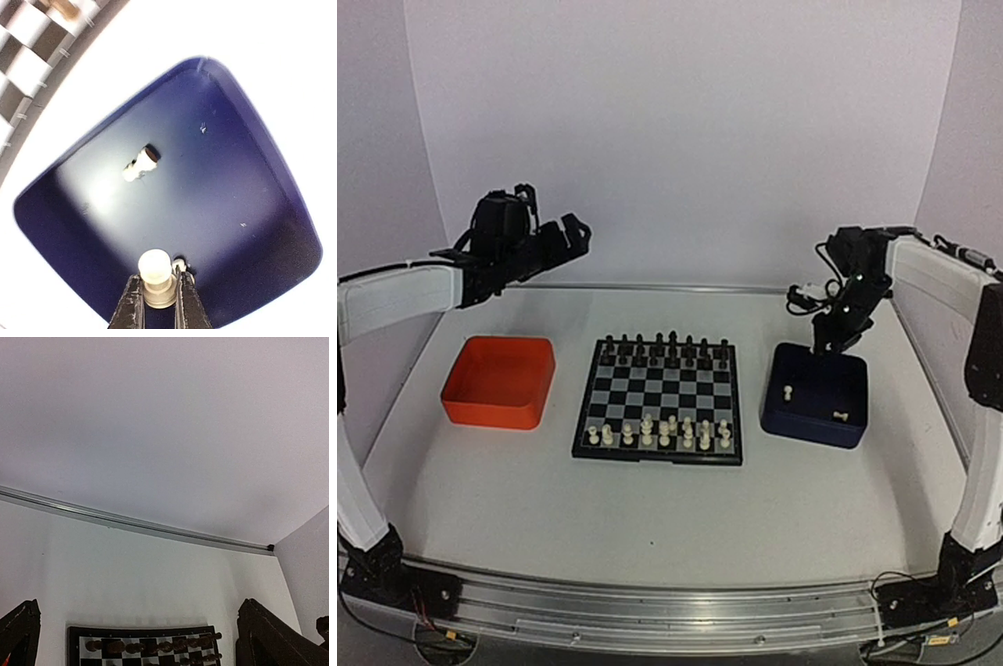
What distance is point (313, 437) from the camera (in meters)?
0.42

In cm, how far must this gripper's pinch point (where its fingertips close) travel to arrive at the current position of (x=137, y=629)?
30.1

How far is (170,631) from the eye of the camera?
1.180 feet

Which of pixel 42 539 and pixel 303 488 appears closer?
pixel 42 539

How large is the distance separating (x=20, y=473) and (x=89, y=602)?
10.07 inches

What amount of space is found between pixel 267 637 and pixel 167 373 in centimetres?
30.7

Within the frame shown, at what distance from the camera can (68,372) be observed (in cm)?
25.0

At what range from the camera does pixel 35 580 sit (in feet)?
0.98

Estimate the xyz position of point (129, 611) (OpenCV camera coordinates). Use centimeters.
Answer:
(-5.6, 18.6, 35.8)

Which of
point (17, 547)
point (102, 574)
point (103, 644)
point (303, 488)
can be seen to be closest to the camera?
point (103, 644)

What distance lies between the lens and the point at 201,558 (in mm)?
541

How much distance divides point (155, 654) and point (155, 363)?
1.395 ft

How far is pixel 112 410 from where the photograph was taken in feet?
1.02

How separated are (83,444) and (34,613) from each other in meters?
0.31

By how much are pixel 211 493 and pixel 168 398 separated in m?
0.25

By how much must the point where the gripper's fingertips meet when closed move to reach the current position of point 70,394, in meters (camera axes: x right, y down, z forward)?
(-0.115, -0.198, 0.182)

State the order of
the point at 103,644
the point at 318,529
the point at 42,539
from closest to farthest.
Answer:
the point at 103,644, the point at 42,539, the point at 318,529

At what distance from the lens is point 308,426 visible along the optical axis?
39.2 cm

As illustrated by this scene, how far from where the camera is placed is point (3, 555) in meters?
0.29

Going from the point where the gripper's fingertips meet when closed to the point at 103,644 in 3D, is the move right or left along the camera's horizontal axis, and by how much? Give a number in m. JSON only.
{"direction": "left", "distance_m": 0.073}

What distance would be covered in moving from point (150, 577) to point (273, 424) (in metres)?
0.36

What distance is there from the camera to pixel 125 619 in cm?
34.6

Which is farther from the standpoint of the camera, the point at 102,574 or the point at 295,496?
the point at 295,496

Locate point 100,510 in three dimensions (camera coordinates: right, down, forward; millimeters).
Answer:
(-134, 20, 475)

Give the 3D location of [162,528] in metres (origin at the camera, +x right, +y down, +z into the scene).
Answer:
(-0.004, 0.064, 0.550)

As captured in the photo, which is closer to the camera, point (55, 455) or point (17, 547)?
point (17, 547)

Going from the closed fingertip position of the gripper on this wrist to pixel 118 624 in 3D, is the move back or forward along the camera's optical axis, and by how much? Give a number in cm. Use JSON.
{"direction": "forward", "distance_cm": 24.0}
